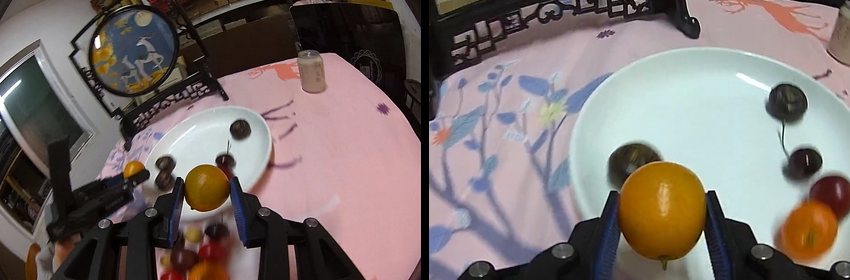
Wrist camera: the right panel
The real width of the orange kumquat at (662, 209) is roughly 36 millimetres.
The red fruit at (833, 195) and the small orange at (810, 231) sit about 36 millimetres from each other.
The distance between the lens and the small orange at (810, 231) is 146 millimetres.
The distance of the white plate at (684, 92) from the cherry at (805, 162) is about 135 millimetres.
